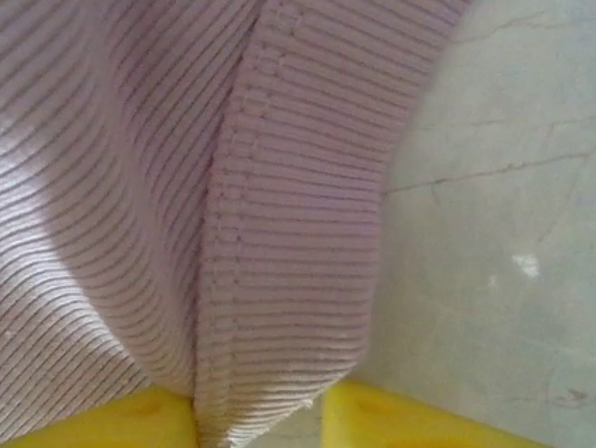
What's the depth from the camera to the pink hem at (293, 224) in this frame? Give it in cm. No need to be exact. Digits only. 8
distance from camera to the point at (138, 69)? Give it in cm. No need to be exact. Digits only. 7
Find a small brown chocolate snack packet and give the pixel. no small brown chocolate snack packet in view
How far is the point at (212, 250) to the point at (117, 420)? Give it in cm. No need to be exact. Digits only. 3
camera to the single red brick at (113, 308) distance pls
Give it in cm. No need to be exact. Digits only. not in this picture
